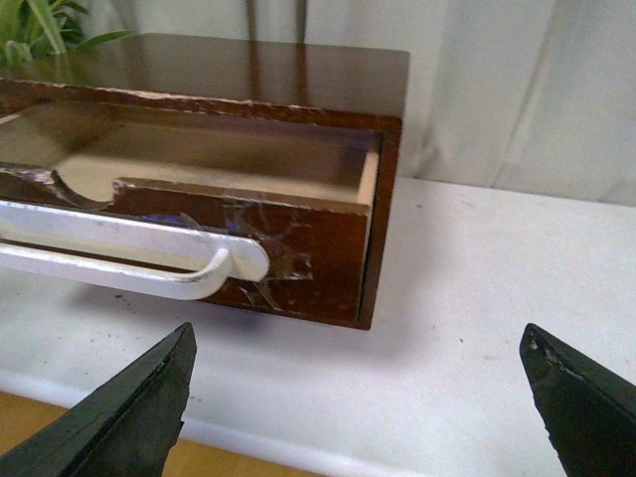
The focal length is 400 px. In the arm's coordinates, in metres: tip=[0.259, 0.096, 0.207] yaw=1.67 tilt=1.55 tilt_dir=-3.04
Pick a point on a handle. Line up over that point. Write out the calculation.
Handle: at (237, 257)
Spot straight below the gripper: below the picture
Gap right in the picture ~ -0.052 m
Gap up in the picture ~ 0.110 m
Picture right, in the arm's axes = (cos(yaw), sin(yaw)) = (cos(1.67), sin(1.67)) = (-0.099, 0.995)
Picture up, in the arm's axes = (-sin(yaw), cos(yaw)) = (-0.995, -0.099)
Move = gap right * picture right + gap up * picture up = -0.052 * (-0.099, 0.995) + 0.110 * (-0.995, -0.099) = (-0.104, -0.063) m
New position = tip + move = (0.259, 0.096) + (-0.104, -0.063) = (0.155, 0.033) m
Distance to move = sqrt((-0.104)**2 + (-0.063)**2) = 0.122 m
Lined up before the move (within 0.02 m)? 0.122 >= 0.02, so no
